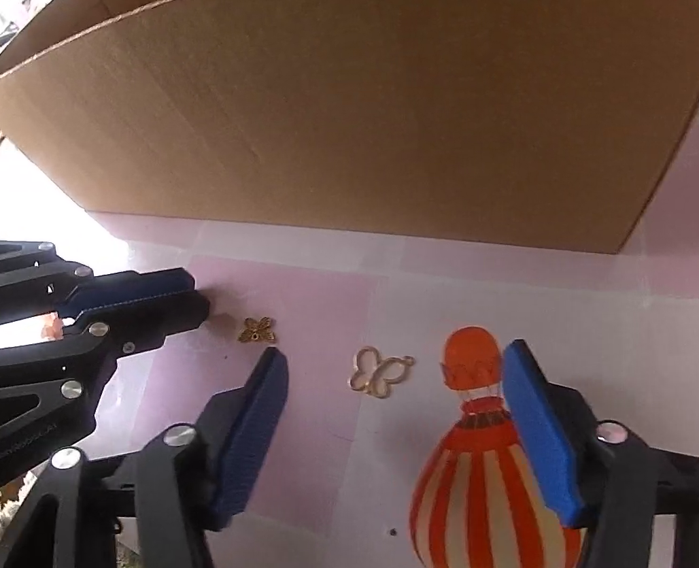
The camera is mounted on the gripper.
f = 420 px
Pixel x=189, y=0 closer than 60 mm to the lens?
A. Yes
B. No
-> B
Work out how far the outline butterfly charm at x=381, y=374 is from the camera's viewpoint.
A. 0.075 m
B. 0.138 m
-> B
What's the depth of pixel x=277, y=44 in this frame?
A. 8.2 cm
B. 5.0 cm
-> A
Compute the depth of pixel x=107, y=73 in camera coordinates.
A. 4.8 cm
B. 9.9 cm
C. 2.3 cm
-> B
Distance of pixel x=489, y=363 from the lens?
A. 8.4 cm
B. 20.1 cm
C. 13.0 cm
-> C
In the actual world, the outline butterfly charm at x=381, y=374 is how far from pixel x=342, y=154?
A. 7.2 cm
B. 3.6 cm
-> A
